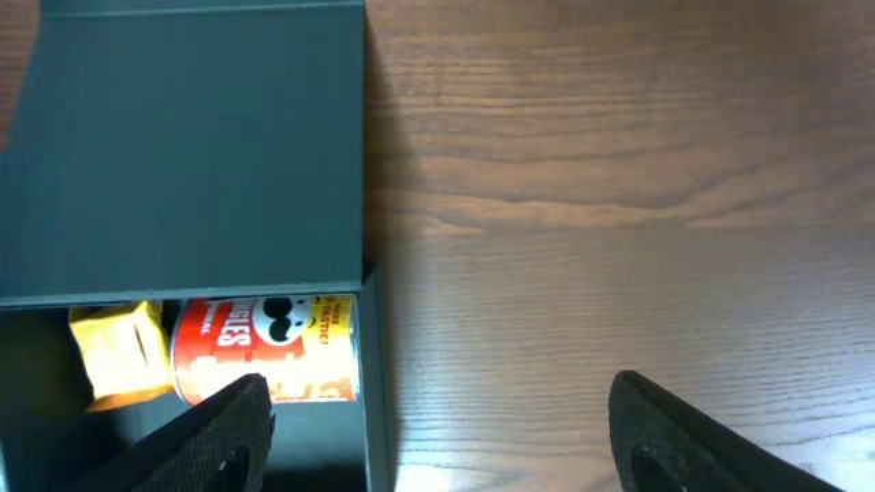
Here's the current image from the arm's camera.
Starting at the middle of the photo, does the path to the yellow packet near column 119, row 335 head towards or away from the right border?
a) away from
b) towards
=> a
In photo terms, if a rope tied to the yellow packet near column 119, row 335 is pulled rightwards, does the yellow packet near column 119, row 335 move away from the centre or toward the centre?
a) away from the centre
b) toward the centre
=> b
